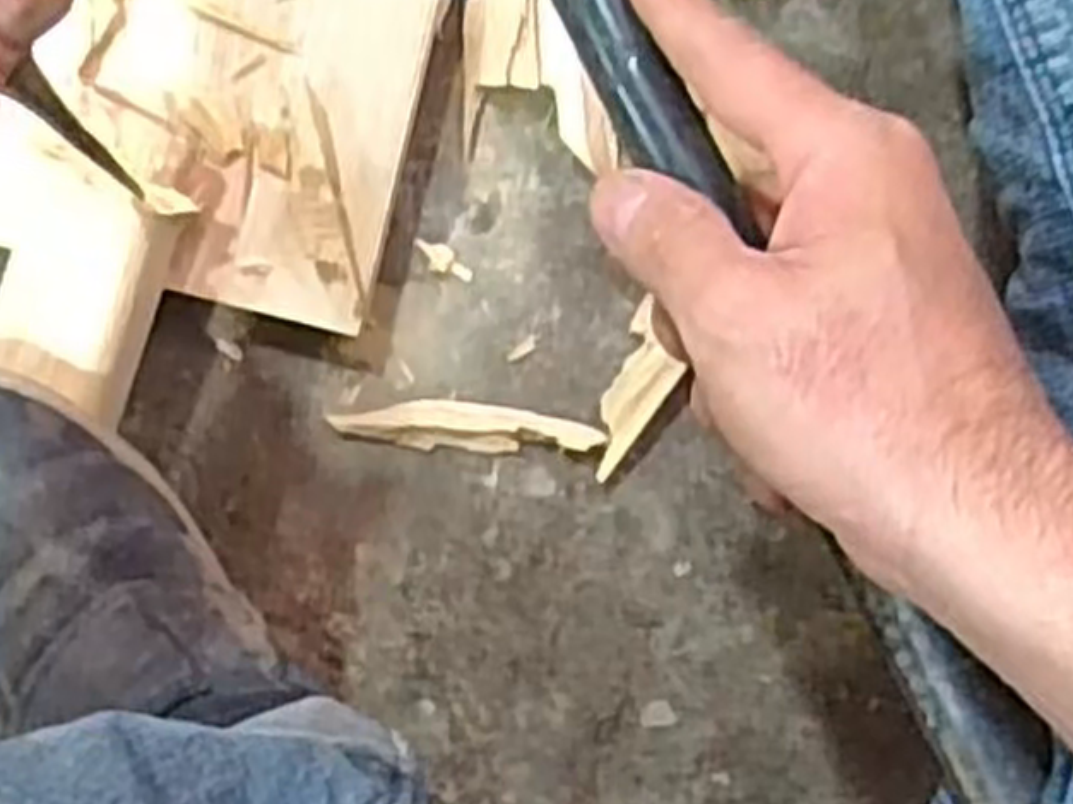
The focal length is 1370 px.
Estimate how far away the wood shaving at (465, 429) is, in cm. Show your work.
Edges: (325, 418), (606, 434)
Physical size: about 10.7 cm
Size in pixels = sqrt((606 - 325)^2 + (434 - 418)^2) = 281 px
Depth = focal length * physical size / size in pixels = 1370 * 10.7 / 281 = 52.2 cm
